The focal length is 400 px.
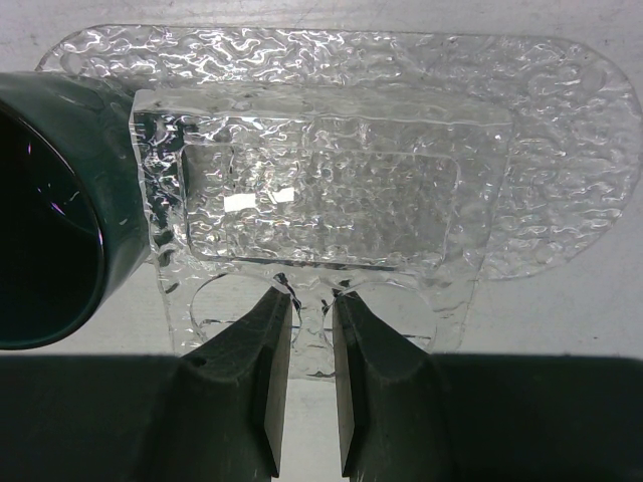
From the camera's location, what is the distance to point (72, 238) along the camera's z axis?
0.19m

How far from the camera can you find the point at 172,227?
0.393 feet

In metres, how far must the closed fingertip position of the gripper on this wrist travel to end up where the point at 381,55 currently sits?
0.10

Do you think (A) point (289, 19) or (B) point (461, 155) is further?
(A) point (289, 19)

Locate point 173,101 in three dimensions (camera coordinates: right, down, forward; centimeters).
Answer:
(-4.0, -3.8, 10.9)

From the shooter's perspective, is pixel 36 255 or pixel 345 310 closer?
pixel 345 310

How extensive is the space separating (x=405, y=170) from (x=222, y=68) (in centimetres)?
11.2

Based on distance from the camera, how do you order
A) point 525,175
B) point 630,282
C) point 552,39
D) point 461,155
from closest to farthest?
point 461,155 → point 552,39 → point 525,175 → point 630,282

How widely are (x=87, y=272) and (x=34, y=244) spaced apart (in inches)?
1.41

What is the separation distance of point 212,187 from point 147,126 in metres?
0.02

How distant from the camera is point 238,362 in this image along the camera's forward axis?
0.240ft

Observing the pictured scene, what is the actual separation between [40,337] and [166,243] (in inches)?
2.24

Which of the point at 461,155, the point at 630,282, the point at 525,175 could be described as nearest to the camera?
the point at 461,155

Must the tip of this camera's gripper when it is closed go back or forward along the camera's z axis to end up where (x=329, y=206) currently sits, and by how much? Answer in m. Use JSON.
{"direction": "back", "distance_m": 0.036}

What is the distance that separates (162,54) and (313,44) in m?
0.07

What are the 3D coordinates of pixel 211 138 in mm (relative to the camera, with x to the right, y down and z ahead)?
(-29, -27, 106)

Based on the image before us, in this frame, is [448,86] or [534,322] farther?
[534,322]

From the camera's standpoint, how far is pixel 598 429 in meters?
0.03

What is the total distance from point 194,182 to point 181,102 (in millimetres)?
22

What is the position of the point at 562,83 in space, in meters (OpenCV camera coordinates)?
(0.106, -0.068, 0.171)

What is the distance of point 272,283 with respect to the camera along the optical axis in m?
0.13

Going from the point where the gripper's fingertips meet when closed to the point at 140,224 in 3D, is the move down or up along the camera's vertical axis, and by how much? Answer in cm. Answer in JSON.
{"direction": "up", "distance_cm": 2.4}

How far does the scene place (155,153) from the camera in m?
0.11

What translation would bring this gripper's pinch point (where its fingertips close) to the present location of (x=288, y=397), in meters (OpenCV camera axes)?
(-0.017, 0.084, 0.107)

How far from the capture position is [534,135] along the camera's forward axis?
0.18 meters

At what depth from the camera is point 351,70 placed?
173mm

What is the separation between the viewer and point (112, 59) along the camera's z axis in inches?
6.93
